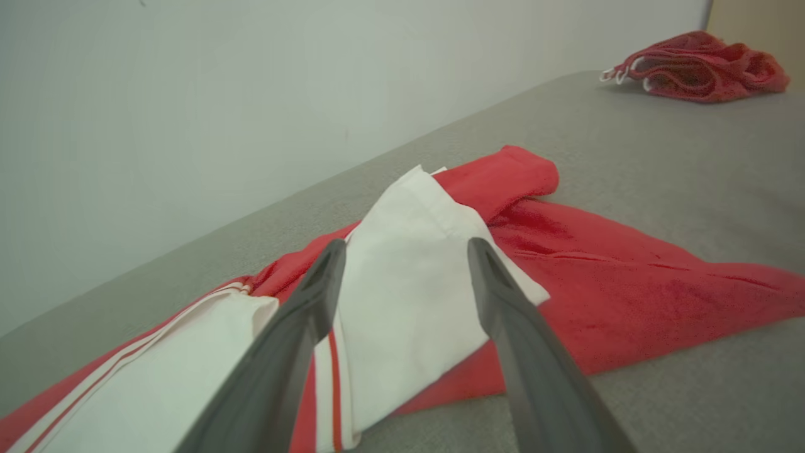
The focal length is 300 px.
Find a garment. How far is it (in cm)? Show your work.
Location: (692, 68)
Opposite edges: (691, 100), (702, 31)
Apparent size = sqrt((702 - 691)^2 + (100 - 31)^2) = 70 px
Real size ≈ 7.4 cm
Distance from the camera = focal length * real size / apparent size = 300 * 7.4 / 70 = 31.7 cm
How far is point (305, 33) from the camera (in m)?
0.451
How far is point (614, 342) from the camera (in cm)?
15.3
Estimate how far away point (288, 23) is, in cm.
43.6
